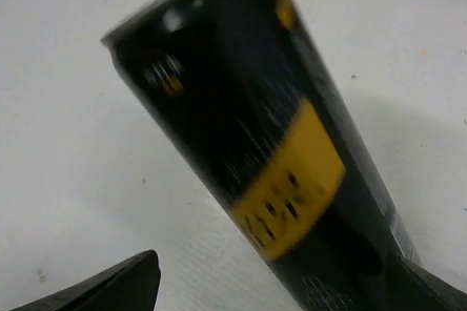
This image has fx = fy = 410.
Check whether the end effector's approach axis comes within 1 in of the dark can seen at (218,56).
no

